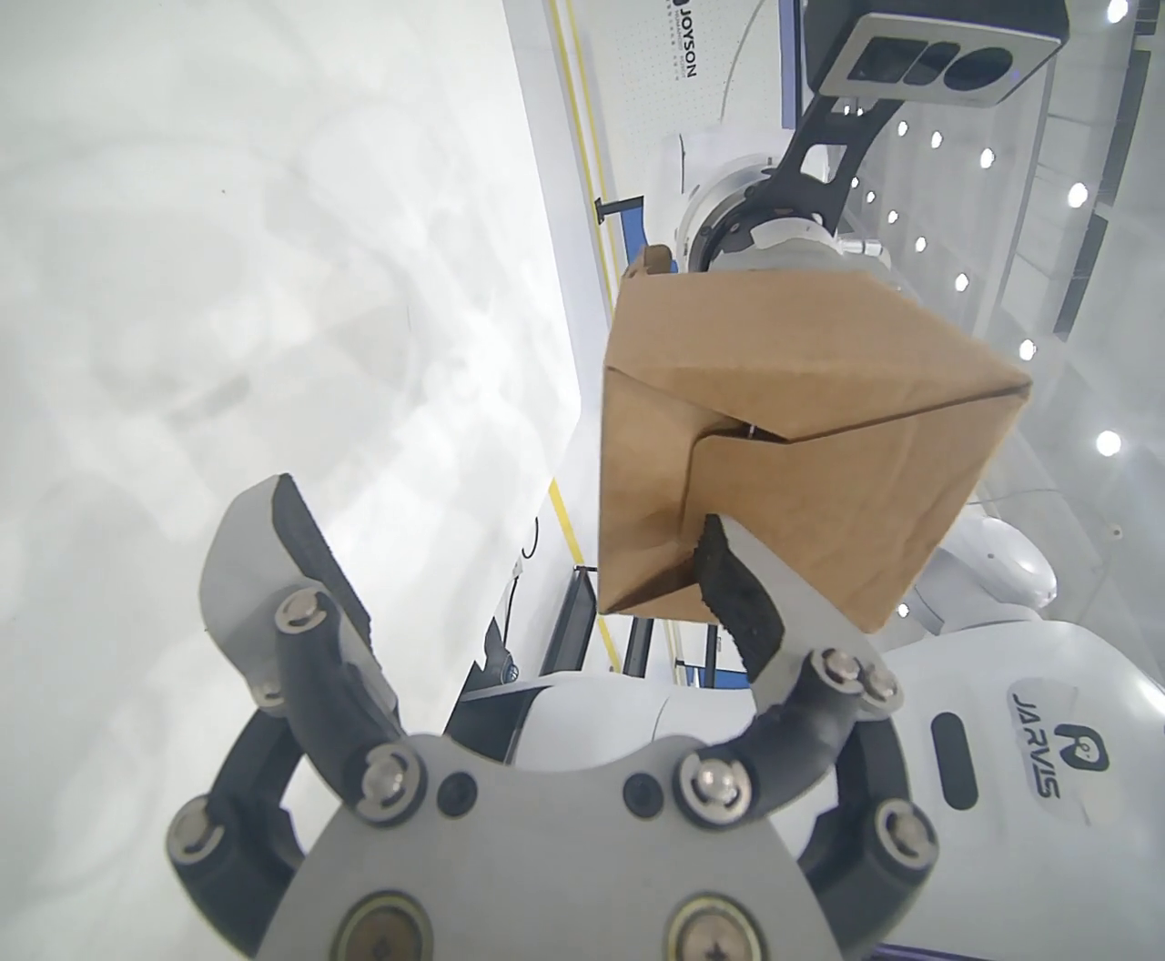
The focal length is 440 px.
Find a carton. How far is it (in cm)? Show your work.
Pixel: (782, 453)
Opposite edges: (601, 433), (990, 457)
Size in the image = sqrt((990 - 601)**2 + (457 - 433)**2) = 390 px
Physical size ~ 8.3 cm
Distance = focal length * physical size / size in the image = 440 * 8.3 / 390 = 9.4 cm
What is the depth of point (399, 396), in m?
0.32
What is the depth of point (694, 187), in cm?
23.5
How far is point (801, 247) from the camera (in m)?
0.18
